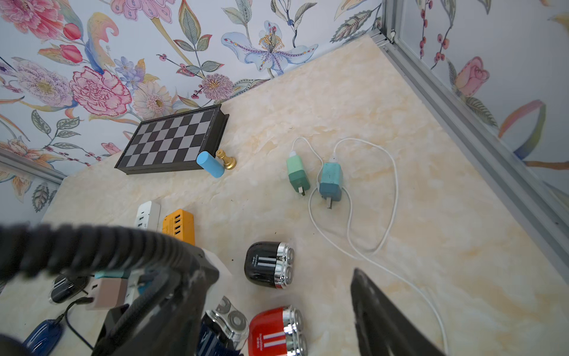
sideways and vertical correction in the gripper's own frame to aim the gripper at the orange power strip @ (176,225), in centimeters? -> 19.7 left and 17.0 down
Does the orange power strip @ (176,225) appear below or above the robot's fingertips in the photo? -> above
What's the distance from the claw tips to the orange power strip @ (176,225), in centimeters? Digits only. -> 34.9
